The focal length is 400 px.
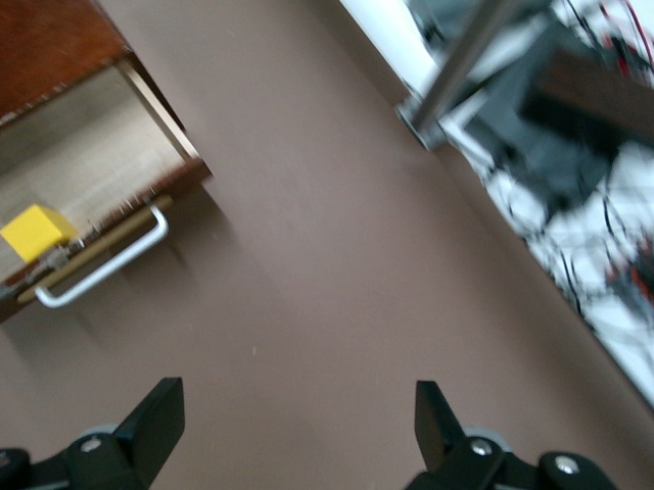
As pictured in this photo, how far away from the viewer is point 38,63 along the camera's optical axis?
421mm

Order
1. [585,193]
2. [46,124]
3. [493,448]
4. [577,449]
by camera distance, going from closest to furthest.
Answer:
1. [493,448]
2. [46,124]
3. [585,193]
4. [577,449]

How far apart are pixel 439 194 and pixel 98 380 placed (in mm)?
601

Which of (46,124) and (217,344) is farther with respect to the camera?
(217,344)

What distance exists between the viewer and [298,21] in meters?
0.683

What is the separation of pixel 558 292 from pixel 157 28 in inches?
31.59

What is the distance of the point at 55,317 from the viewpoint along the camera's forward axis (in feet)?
1.933

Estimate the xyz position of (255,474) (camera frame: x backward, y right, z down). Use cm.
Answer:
(-57.6, -10.8, 33.4)

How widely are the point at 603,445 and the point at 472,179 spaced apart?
18.34 inches

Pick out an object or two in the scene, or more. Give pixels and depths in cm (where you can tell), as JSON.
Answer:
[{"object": "block", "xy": [36, 231], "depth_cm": 43.5}, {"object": "handle", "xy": [101, 266]}]

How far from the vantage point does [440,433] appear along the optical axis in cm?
11.4

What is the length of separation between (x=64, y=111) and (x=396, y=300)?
526mm

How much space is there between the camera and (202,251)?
0.617 m

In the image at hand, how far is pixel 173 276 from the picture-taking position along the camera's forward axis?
23.97 inches

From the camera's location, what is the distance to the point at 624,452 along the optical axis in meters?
0.611

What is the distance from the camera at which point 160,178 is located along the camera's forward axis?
0.440 metres

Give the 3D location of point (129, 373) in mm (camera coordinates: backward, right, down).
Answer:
(-585, -299, 189)
